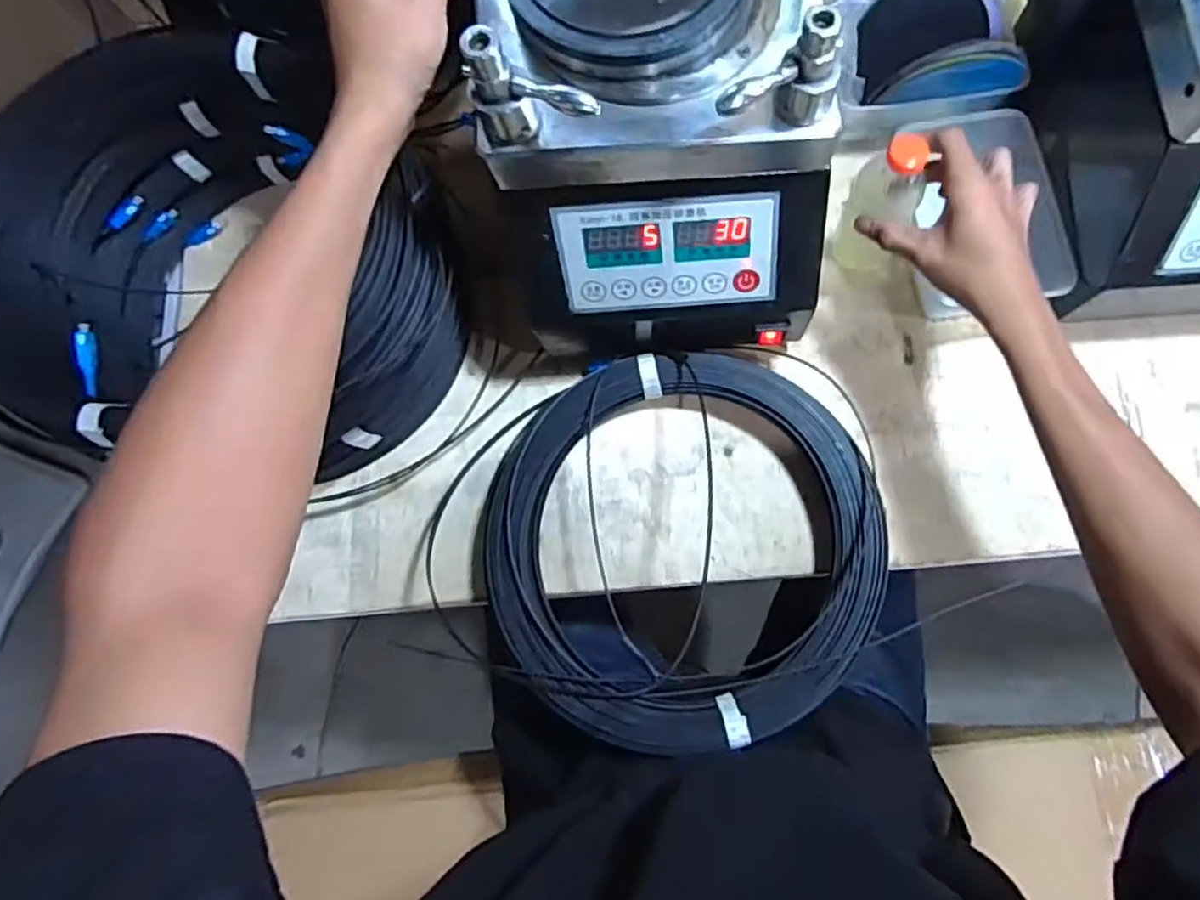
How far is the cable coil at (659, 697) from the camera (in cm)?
54.5
